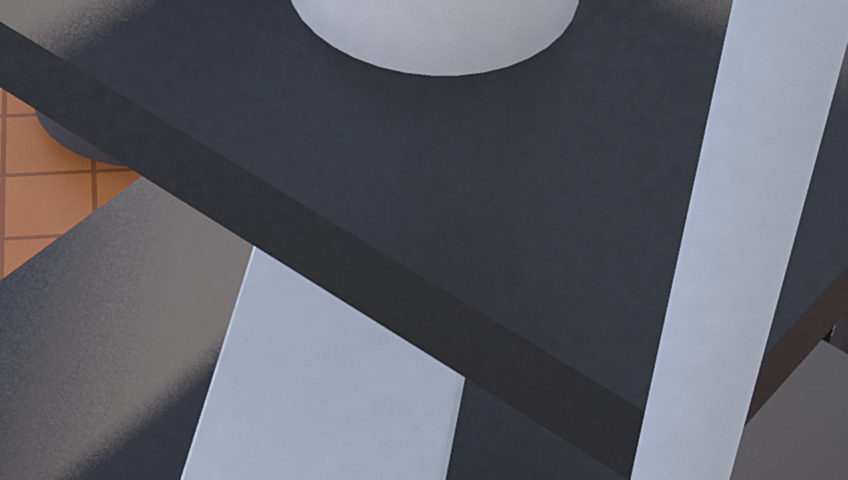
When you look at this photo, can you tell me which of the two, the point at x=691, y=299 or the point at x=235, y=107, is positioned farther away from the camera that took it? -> point at x=235, y=107
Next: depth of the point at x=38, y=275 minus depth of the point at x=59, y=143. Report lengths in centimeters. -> -30.9
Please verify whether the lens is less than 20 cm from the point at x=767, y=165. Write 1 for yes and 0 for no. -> 0
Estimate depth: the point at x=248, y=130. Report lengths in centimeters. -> 35.6
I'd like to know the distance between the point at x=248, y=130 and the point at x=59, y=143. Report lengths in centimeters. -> 53.1
